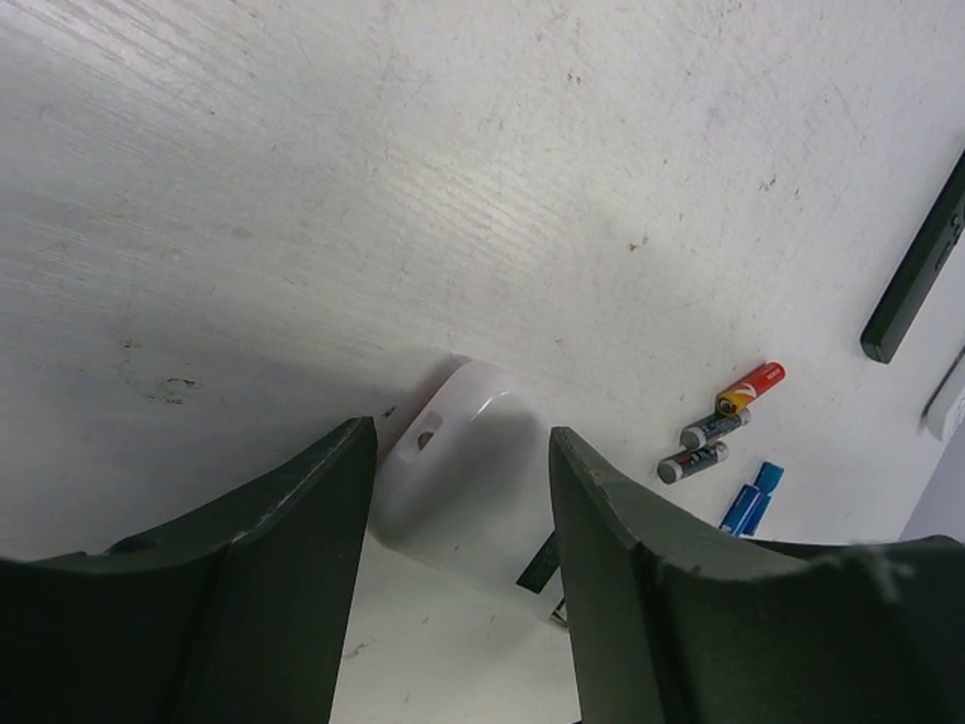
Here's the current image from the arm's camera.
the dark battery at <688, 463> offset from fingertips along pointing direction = 5.1 cm
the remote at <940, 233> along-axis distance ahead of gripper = 21.0 cm
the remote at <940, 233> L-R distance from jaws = 28.0 cm to the right
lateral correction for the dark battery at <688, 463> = right
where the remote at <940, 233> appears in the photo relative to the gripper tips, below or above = above
